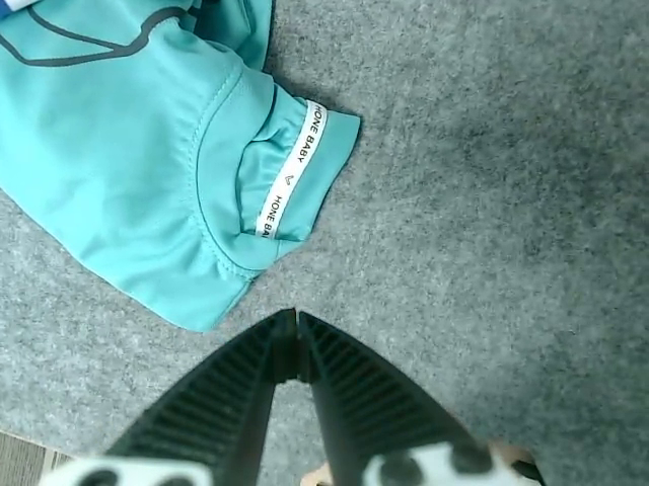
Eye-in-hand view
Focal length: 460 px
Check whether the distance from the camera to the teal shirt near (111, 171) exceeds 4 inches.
yes
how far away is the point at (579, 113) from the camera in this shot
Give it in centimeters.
The point at (579, 113) sits about 21 centimeters away.
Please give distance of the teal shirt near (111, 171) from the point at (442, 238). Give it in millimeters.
Best guess: 158 millimeters.
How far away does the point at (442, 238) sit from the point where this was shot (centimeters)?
It's 23 centimeters away.
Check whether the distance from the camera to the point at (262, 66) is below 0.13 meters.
no
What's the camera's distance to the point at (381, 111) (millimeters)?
About 223 millimeters.
